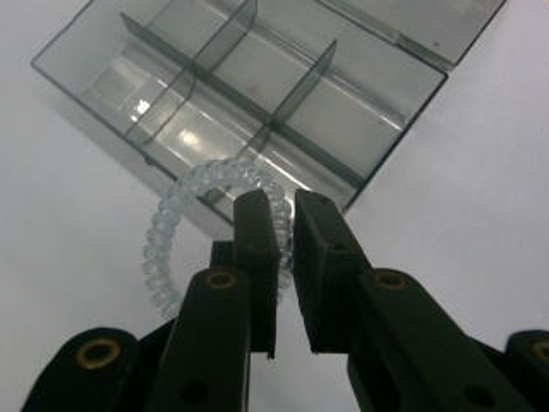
1. Which is farther from the spot the photo was taken from, pixel (278, 339) or pixel (150, 48)?
Pixel (150, 48)
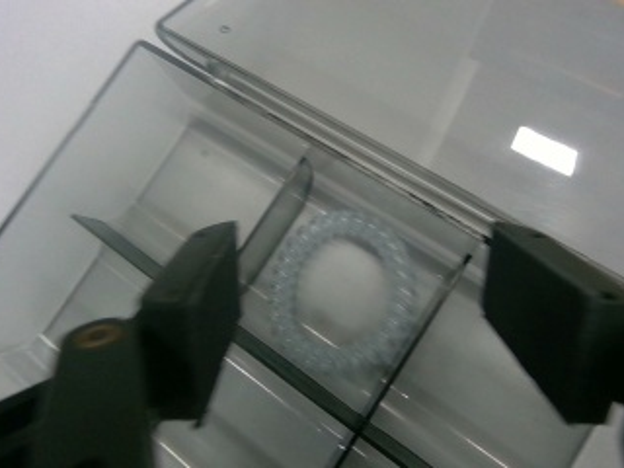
2. Which is farther from the spot the photo was taken from, pixel (273, 184) or pixel (112, 30)?
Pixel (112, 30)
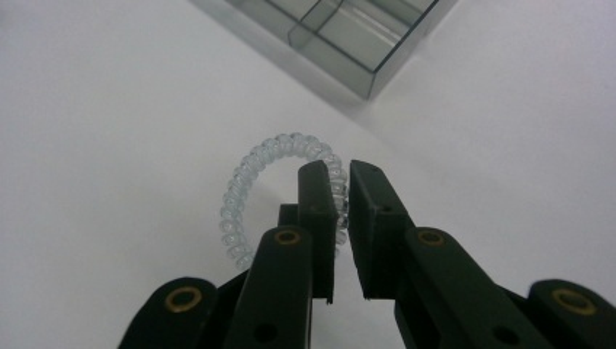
3. Which is farther from the spot the photo was taken from, pixel (504, 258) or pixel (387, 226)?
Pixel (504, 258)
